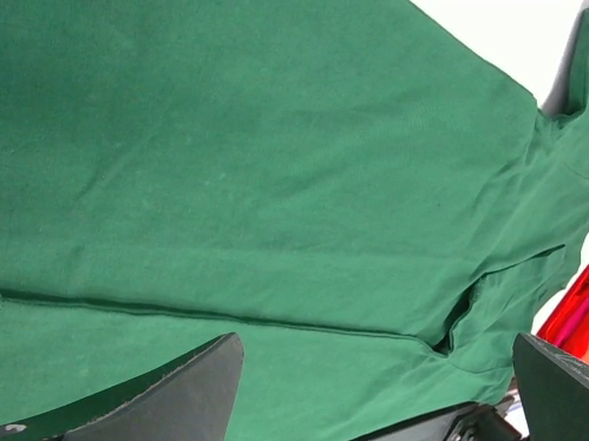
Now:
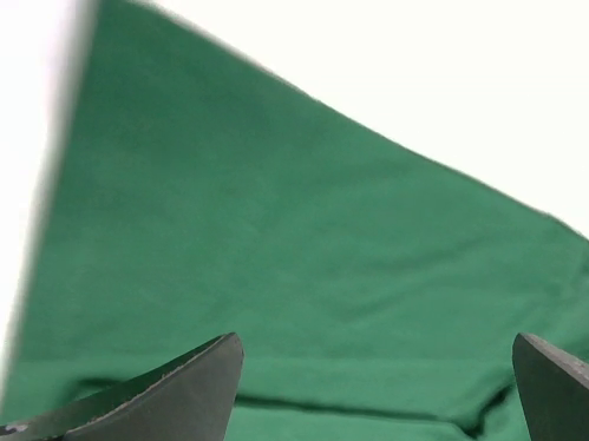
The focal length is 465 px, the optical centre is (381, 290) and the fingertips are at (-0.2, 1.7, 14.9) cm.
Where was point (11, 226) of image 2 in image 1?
out of view
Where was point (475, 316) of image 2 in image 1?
[427, 199]
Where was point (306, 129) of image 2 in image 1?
out of view
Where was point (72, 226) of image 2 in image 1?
out of view
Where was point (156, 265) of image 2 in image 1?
out of view
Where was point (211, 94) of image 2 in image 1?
out of view
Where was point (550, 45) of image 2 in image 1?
out of view
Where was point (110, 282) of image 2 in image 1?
out of view
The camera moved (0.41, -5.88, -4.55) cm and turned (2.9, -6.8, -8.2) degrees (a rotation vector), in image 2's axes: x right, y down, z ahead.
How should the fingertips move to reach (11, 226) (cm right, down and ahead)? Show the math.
In image 1: out of view, so can't triangulate
Estimated depth ≈ 16.5 cm
Right of the camera ≈ -13.3 cm
Down from the camera ≈ -2.3 cm
Offset = (right, down, depth) - fingertips = (-13.3, -2.3, 16.5) - (-0.2, 1.7, 14.9) = (-13.1, -4.0, 1.6) cm
Between the fingers? no
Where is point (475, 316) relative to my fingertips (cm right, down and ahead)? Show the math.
In image 1: (427, 199)
Lens distortion: small
Corrected for the turn = (427, 199) rotated by (-2.9, 6.8, 8.2) degrees = (494, 233)
Disparity in y = 233 - 316 = -83 px
Pixels from centre = 233 - 290 = -57 px
Depth = (focal length × move down - pixels from centre × move ahead) / disparity = (465 × (-5.88) - (-57) × (-4.55)) / (-83) = (-2734.2 - 259.35) / (-83) = -2993.55 / (-83) = 36.1 cm
Right of the camera = (x - centre x) × depth / focal length = (475 - 381) × 36.1 / 465 = 7.3 cm
Down from the camera = (y - centre y) × depth / focal length = (316 - 290) × 36.1 / 465 = 2.0 cm
Offset = (right, down, depth) - fingertips = (7.3, 2.0, 36.1) - (-0.2, 1.7, 14.9) = (7.5, 0.3, 21.2) cm
Between the fingers? no
